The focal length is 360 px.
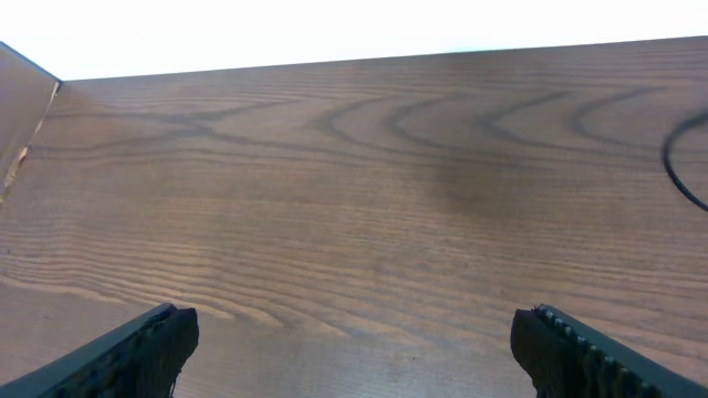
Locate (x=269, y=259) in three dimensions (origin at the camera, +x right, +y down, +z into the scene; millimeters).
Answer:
(-102, 70, 420)

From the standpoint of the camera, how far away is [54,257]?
0.50 meters

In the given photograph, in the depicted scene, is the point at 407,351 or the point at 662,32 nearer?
the point at 407,351

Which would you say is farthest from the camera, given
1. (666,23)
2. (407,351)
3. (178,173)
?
(178,173)

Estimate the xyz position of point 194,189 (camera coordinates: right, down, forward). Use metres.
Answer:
(-0.218, -0.013, 0.481)

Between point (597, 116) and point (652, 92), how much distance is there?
0.06 m

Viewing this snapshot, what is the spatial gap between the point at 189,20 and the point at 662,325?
2.007 ft

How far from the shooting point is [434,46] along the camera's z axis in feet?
1.48

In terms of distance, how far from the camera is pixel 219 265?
0.43 metres

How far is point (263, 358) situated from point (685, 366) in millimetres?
383

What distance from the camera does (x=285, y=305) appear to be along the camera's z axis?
39.5cm

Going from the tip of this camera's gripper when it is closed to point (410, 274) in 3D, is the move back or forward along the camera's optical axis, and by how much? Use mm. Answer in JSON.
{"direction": "forward", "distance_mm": 280}

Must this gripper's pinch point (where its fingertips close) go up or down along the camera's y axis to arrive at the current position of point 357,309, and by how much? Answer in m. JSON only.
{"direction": "down", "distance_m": 0.081}

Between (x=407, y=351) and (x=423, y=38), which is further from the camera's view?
(x=423, y=38)

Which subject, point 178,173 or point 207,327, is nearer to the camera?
point 207,327

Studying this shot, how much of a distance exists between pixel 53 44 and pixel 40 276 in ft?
1.16

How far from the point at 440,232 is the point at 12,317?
57.4cm

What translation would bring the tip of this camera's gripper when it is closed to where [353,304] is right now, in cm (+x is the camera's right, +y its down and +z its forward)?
(-0.2, 7.7, 28.3)

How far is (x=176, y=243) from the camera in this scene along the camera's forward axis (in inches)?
18.03

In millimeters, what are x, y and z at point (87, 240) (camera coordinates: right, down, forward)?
(-373, 57, 494)

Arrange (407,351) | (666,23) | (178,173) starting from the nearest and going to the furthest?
1. (407,351)
2. (666,23)
3. (178,173)

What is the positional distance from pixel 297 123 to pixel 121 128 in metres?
0.30

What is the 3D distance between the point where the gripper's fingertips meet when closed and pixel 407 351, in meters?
0.28

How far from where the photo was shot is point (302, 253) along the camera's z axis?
0.41 meters

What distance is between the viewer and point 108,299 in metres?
0.45

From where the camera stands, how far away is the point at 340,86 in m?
0.48

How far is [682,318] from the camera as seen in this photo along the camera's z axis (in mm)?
307
